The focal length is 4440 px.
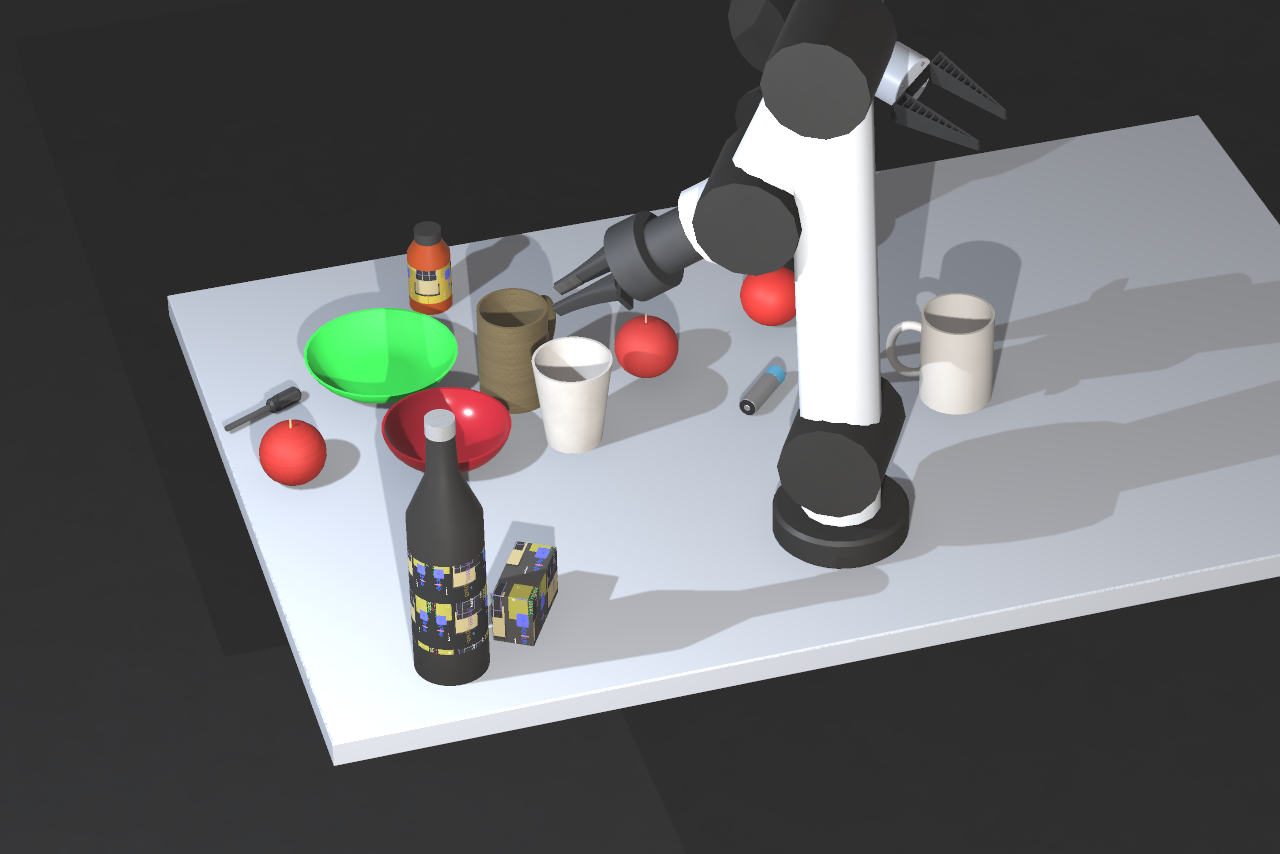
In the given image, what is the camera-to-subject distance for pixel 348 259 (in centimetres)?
642.7

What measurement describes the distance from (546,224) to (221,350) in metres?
1.68

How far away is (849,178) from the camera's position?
168.97 inches

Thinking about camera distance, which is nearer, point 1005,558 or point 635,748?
point 1005,558

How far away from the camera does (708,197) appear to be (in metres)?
4.33

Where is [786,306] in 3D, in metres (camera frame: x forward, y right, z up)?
(4.848, 0.160, 0.132)

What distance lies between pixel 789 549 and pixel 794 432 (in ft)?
0.46

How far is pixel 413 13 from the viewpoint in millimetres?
6978

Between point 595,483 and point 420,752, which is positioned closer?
point 595,483

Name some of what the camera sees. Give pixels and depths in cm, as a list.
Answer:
- bottle (429, 270): 487.6 cm

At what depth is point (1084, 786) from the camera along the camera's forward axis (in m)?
5.47

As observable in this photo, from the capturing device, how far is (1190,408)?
187.00 inches

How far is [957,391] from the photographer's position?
15.515 feet

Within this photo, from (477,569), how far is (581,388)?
371 mm

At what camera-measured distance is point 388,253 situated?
6.44 m

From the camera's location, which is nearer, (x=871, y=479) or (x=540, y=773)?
(x=871, y=479)

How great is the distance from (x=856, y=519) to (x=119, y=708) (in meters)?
1.42

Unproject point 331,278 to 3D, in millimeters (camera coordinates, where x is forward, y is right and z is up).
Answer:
(4971, -345, 166)
